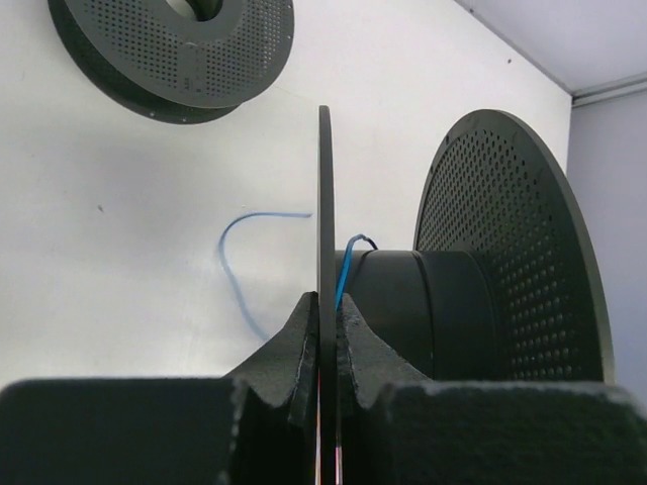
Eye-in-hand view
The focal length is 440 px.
If a cover slid in from the right edge of the image, would the large spool located at (x=183, y=60) be hidden after or before the perforated flange located at (x=498, y=206)?
after

Would you disagree or agree with calling it a mistake to say the large spool located at (x=183, y=60) is right of the gripper from the camera's view?
agree

If a function returns true when its first argument is nearer the camera, does `check(the large spool located at (x=183, y=60), the perforated flange located at (x=498, y=206))` return true?
no

If detections are sorted by top-left-origin y in ascending order, which comes first, the perforated flange located at (x=498, y=206) or the large spool located at (x=183, y=60)?
the large spool

